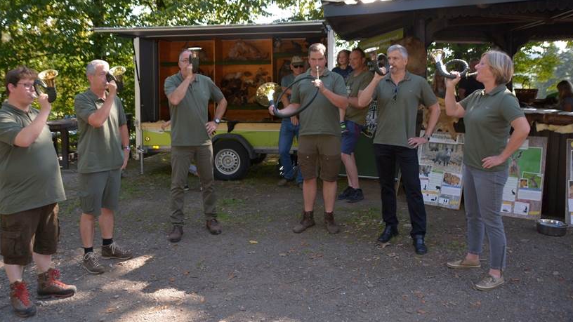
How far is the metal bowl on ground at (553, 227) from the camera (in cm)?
485.9
